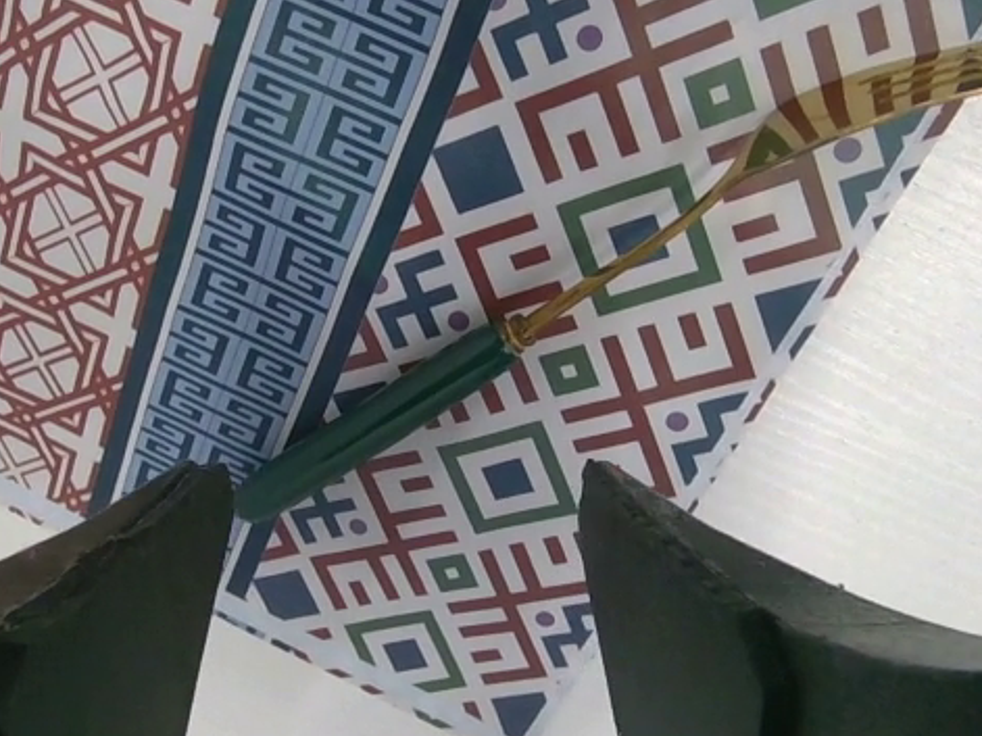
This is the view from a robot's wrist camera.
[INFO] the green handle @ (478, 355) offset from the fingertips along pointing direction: 3.3 centimeters
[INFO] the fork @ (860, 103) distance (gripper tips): 10.7 centimeters
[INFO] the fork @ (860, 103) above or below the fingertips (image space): above
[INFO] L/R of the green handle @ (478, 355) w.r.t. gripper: right
